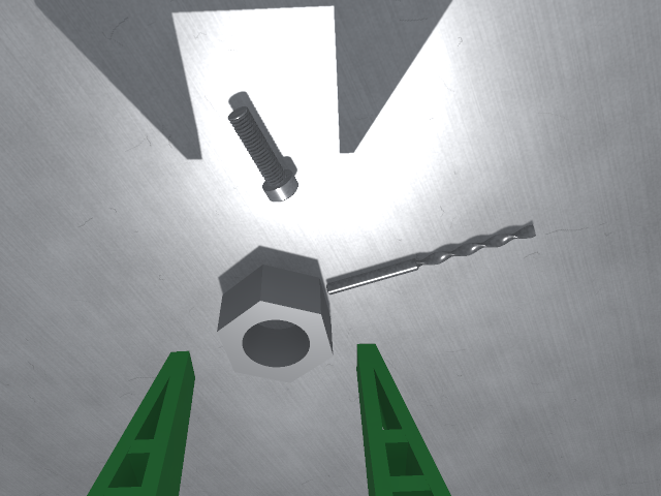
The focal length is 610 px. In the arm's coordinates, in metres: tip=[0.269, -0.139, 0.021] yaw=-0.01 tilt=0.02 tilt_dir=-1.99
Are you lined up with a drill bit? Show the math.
Drill bit: at (427, 260)
Spot straight below the gripper: (280, 217)
Gap right in the picture ≈ 0.043 m
Gap up in the picture ≈ -0.017 m
Picture right, in the arm's axes = (cos(yaw), sin(yaw)) = (cos(-0.01), sin(-0.01)) = (1.000, -0.010)
Picture up, in the arm's axes = (-sin(yaw), cos(yaw)) = (0.010, 1.000)
Move = gap right * picture right + gap up * picture up = 0.043 * (1.000, -0.010) + (-0.017) * (0.010, 1.000) = (0.043, -0.017) m
New position = tip + move = (0.269, -0.139) + (0.043, -0.017) = (0.312, -0.156) m
Length of the move = sqrt(0.043^2 + (-0.017)^2) = 0.046 m
Lined up (within 0.02 m)? 0.046 >= 0.02, so no
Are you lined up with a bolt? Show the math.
Bolt: at (263, 157)
Spot straight below the gripper: (280, 217)
Gap right in the picture ≈ -0.003 m
Gap up in the picture ≈ 0.024 m
Picture right, in the arm's axes = (cos(yaw), sin(yaw)) = (cos(-0.01), sin(-0.01)) = (1.000, -0.010)
Picture up, in the arm's axes = (-sin(yaw), cos(yaw)) = (0.010, 1.000)
Move = gap right * picture right + gap up * picture up = -0.003 * (1.000, -0.010) + 0.024 * (0.010, 1.000) = (-0.003, 0.024) m
New position = tip + move = (0.269, -0.139) + (-0.003, 0.024) = (0.266, -0.115) m
Length of the move = sqrt((-0.003)^2 + 0.024^2) = 0.024 m
Lined up (within 0.02 m)? 0.024 >= 0.02, so no
